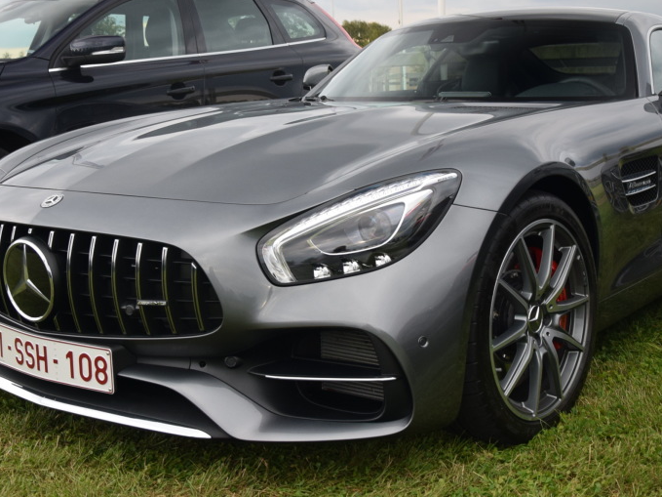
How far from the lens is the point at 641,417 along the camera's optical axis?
9.61 ft

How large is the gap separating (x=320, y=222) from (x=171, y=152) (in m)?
0.77

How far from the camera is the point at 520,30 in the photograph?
3.93 metres

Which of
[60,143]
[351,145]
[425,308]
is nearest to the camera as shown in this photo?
[425,308]

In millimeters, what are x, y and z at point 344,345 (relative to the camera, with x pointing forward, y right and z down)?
(2423, 36, 247)

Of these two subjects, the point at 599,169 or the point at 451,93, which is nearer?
the point at 599,169

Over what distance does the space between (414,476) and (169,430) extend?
68cm

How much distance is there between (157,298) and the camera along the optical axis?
2494mm

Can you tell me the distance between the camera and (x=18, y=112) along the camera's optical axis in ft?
16.6

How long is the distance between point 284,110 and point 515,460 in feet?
5.30

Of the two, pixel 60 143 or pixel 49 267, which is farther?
pixel 60 143

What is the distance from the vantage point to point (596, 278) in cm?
307

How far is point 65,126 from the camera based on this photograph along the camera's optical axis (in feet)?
17.2

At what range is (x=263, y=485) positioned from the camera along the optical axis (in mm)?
2580

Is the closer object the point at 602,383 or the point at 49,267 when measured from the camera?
the point at 49,267

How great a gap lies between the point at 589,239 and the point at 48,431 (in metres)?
1.84

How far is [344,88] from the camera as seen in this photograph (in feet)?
13.5

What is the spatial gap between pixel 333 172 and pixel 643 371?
1.52 metres

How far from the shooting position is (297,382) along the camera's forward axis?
252cm

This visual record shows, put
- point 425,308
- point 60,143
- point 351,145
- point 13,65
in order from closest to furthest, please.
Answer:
point 425,308 < point 351,145 < point 60,143 < point 13,65

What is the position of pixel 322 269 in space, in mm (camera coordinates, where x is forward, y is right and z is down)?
(2391, -22, 51)

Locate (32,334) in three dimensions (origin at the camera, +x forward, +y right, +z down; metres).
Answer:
(2.76, -0.86, 0.25)

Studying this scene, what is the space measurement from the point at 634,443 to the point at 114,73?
12.5 feet
